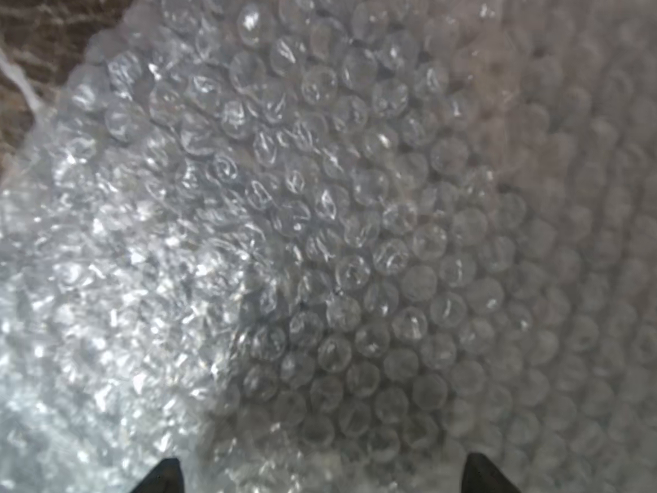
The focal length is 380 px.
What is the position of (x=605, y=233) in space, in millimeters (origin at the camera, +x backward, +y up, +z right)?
(-104, 3, 75)

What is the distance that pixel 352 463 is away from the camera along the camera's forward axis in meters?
0.107

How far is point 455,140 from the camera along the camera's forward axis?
0.334ft

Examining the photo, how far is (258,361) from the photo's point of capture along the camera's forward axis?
105 mm

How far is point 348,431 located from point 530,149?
0.087 m

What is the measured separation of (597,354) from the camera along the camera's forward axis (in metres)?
0.106

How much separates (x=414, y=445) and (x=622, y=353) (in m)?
0.062

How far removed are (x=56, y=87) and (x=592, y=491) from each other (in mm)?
181

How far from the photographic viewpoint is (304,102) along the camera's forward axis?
0.101 metres

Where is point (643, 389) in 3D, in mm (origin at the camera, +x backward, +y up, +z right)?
(-107, -37, 88)

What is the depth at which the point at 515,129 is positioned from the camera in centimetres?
10.2

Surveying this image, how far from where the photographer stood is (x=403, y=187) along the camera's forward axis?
0.102 m

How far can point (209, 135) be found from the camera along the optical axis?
0.101 m

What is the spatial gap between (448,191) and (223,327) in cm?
7.0

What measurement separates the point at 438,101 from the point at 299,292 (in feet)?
0.196

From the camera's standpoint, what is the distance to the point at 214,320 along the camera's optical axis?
0.341 ft

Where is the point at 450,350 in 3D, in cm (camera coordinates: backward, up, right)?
(-10.5, -2.7, 3.4)

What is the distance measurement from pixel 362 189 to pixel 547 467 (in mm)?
91
